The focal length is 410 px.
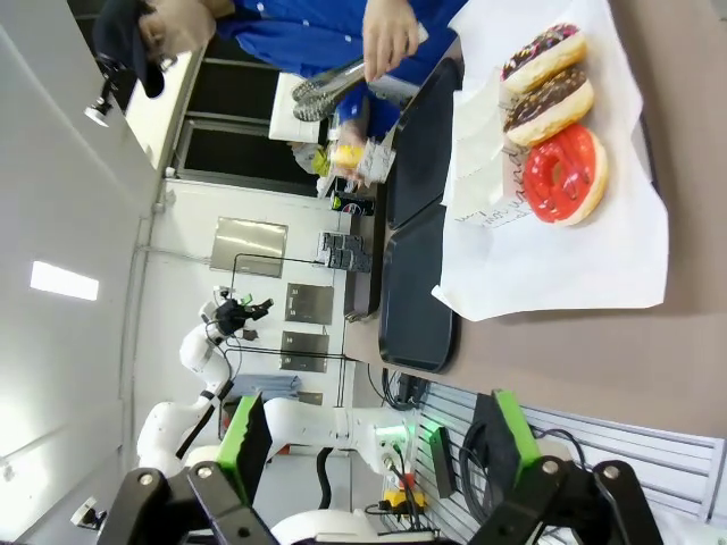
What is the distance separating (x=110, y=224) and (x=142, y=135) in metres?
0.69

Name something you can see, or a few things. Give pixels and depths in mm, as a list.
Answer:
- donuts (562,173): 305 mm

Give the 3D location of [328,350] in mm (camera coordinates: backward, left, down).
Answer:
(-2846, 198, 450)

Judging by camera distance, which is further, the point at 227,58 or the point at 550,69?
the point at 227,58

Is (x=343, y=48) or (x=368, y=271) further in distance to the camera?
(x=368, y=271)

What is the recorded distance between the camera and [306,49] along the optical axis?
0.69 metres

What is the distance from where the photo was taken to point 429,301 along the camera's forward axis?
627 mm

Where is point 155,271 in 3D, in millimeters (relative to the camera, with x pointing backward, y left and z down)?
(-2725, 1445, -96)

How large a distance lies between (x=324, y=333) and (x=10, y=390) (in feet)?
6.59

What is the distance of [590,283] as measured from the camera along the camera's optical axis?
11.88 inches

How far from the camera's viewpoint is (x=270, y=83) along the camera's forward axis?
8.916 ft

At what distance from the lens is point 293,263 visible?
2806mm

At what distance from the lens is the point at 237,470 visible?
0.10m

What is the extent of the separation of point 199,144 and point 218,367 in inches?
86.34

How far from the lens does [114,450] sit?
235.4 centimetres

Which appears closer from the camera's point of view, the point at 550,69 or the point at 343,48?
the point at 550,69

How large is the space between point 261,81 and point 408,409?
2636 mm

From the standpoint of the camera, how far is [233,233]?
108.96 inches
